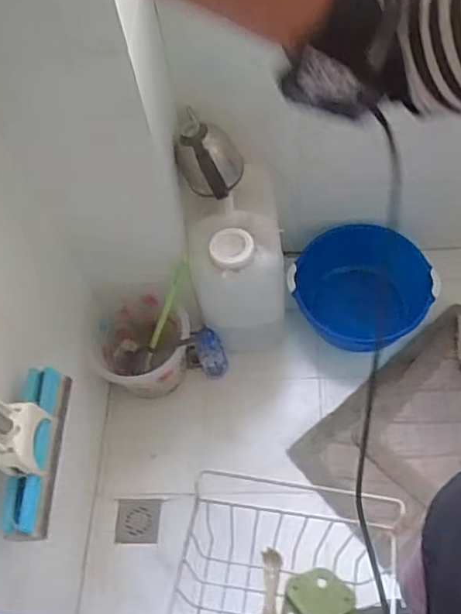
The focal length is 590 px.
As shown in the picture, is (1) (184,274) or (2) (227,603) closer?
(2) (227,603)

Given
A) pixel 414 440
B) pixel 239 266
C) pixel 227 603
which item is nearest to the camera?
pixel 227 603

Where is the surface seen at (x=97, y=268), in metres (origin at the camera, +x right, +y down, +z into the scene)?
(-0.310, -0.090, 1.397)

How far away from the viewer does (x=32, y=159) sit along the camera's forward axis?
1112mm

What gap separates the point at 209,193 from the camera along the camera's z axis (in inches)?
50.53

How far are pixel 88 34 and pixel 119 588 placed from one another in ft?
3.742

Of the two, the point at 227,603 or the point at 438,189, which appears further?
the point at 438,189

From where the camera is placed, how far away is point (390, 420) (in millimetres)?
1437

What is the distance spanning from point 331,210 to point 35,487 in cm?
102.4

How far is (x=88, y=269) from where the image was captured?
1393 mm

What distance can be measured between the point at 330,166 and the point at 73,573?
1109mm

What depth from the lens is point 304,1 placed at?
36.5cm

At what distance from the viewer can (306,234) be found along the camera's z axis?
1.738 m

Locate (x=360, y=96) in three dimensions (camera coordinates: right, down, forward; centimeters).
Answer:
(8.1, -13.1, 36.3)

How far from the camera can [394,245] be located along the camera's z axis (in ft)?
5.206

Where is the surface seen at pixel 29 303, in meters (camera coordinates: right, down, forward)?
(-0.461, -0.007, 1.388)

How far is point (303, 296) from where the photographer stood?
1532 mm

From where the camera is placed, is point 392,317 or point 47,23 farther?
point 392,317

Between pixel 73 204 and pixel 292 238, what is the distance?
2.329ft

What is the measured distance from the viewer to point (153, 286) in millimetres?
1478

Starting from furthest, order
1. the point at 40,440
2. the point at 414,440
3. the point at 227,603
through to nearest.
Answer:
the point at 414,440, the point at 40,440, the point at 227,603

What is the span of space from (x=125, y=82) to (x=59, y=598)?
3.498ft

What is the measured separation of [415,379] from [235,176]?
690 mm
